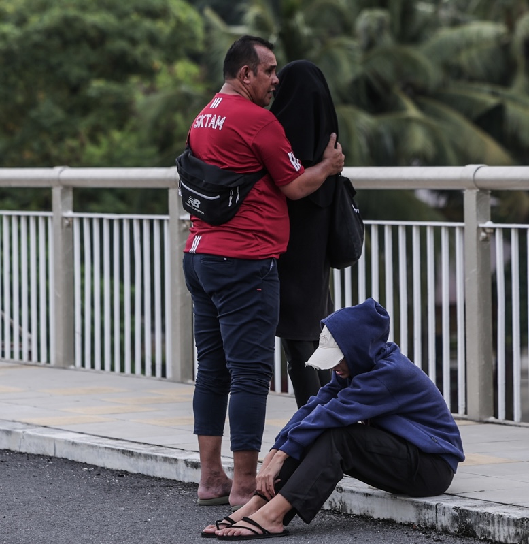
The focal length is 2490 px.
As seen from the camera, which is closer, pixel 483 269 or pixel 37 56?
pixel 483 269

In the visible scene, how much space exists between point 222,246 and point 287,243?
2.26 feet

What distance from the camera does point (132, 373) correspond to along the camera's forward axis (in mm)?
16703

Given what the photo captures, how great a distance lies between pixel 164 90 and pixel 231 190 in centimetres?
4797

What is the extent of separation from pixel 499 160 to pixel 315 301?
4306 cm

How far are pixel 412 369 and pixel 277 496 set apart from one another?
0.81 meters

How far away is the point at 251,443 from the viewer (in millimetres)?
9414

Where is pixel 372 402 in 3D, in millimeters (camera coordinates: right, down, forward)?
(385, 463, 8820)

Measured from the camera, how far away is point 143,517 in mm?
9508

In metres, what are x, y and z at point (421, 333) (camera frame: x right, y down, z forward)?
(0.87, 0.34, 13.80)

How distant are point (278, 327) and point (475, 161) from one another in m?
43.7

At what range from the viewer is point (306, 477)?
8469 millimetres

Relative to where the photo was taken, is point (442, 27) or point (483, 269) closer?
point (483, 269)

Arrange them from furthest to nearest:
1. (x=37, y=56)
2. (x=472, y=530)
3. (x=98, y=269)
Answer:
(x=37, y=56) → (x=98, y=269) → (x=472, y=530)

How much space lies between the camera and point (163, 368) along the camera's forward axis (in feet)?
68.3

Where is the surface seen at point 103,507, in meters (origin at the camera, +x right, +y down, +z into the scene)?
(-0.64, 0.93, 9.88)

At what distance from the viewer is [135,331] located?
16453 millimetres

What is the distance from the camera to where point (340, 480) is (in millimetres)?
8953

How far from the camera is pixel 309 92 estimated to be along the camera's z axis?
9937 millimetres

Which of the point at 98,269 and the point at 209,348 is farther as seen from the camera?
the point at 98,269

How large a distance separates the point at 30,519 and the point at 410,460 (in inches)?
61.7

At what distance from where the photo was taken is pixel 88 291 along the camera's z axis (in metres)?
17.1

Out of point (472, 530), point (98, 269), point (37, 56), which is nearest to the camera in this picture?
point (472, 530)
